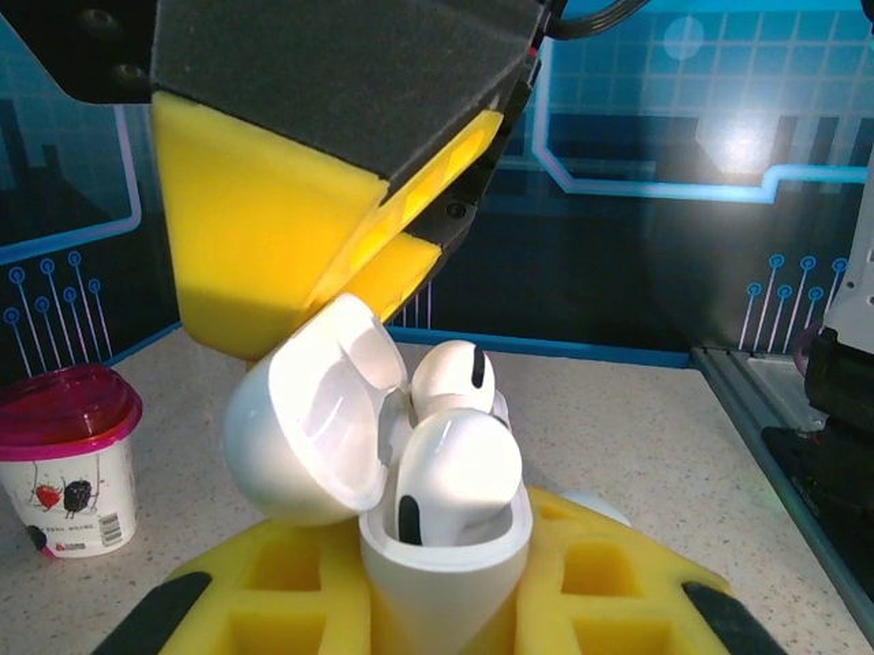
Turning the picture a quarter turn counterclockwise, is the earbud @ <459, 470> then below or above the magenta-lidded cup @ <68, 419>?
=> Above
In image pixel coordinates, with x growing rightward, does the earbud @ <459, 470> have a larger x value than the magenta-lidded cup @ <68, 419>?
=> Yes
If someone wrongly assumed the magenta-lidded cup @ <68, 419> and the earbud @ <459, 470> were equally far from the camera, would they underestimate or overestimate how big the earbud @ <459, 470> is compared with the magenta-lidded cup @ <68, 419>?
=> Overestimate
